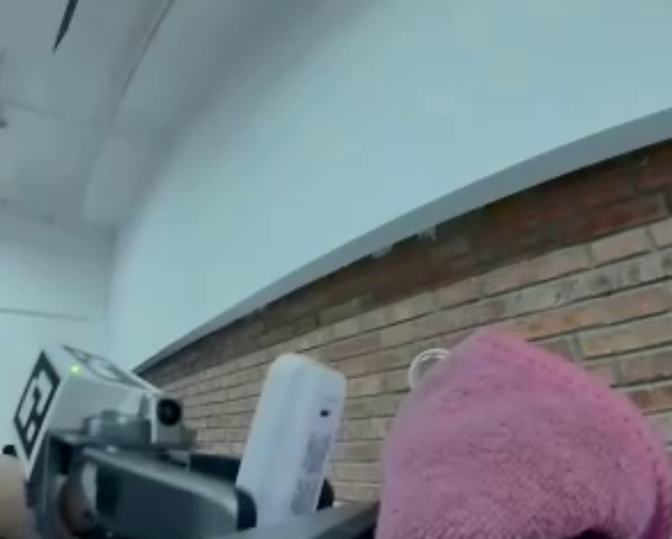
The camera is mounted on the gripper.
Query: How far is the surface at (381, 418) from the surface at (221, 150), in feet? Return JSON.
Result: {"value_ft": 4.7}
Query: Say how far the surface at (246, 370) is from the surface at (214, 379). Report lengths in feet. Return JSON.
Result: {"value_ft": 1.1}
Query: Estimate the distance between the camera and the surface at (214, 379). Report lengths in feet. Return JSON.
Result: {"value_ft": 5.3}
